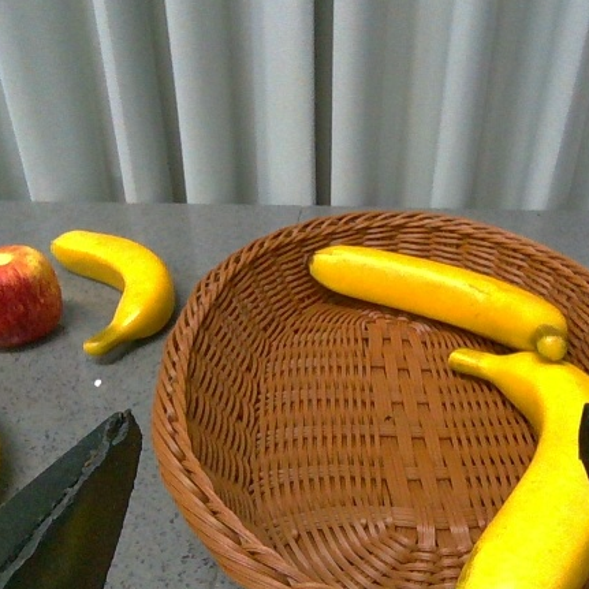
Is it wrong to say the larger banana at pixel [463, 298] isn't to the right of the red apple at pixel [2, 291]?
Yes.

Sliding the larger banana at pixel [463, 298] away from the red apple at pixel [2, 291]? Push it left or right, as the camera sees it?
Right.

